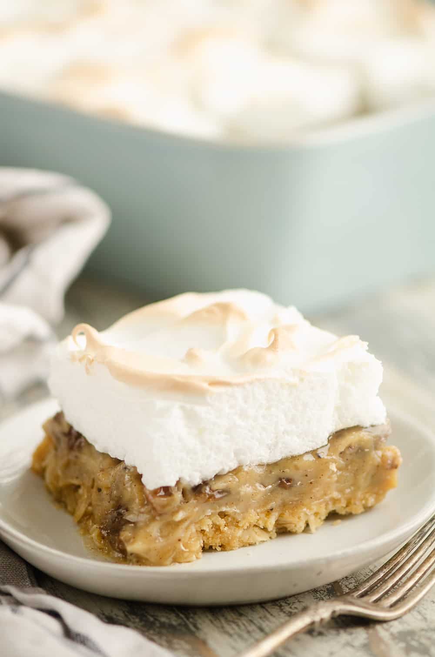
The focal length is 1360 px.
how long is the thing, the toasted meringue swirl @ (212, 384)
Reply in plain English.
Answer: Approximately 0.087 m.
